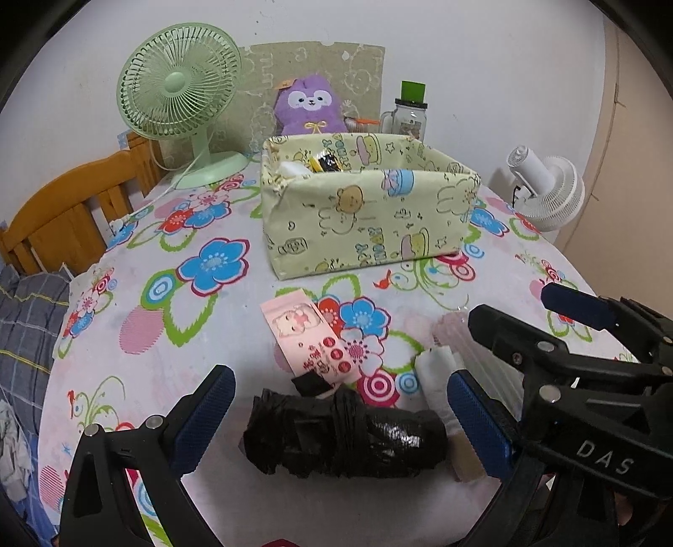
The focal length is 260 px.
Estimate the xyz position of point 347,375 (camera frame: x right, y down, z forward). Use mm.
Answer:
(5, 55, 169)

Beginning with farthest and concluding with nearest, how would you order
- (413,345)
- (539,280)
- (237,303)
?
(539,280), (237,303), (413,345)

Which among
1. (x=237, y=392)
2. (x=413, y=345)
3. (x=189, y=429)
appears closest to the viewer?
(x=189, y=429)

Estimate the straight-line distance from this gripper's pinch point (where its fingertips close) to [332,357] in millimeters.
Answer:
45

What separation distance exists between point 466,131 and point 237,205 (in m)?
0.689

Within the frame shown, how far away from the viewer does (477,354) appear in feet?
0.602

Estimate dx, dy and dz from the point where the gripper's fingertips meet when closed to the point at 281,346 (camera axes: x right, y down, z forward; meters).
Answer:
(-0.041, 0.002, 0.046)

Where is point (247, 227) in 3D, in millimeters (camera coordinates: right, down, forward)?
(-114, -83, 300)

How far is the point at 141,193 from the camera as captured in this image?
1.645ft

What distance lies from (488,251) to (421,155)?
0.144 metres

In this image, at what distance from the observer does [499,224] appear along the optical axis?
0.337 metres

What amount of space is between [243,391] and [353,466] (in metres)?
0.091

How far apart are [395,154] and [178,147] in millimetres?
529

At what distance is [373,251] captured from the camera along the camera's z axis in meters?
0.231

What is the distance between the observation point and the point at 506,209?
37.8 centimetres

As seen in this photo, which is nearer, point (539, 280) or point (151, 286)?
point (151, 286)

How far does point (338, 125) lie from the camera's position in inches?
17.74

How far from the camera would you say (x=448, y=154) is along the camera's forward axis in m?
0.650

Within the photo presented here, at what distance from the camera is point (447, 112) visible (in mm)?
547

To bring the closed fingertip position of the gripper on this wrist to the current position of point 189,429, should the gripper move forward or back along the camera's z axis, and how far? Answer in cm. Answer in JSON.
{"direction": "back", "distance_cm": 6.5}

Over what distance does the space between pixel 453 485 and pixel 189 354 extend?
213mm

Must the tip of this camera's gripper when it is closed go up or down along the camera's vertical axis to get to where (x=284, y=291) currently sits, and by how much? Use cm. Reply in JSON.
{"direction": "up", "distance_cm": 3.7}

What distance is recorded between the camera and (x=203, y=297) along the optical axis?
0.218m

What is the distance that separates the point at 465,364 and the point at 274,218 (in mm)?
182

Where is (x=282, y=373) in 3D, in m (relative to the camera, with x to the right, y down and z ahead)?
(-0.040, 0.056, 0.173)

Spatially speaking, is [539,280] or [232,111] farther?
[232,111]

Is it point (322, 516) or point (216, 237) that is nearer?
point (322, 516)
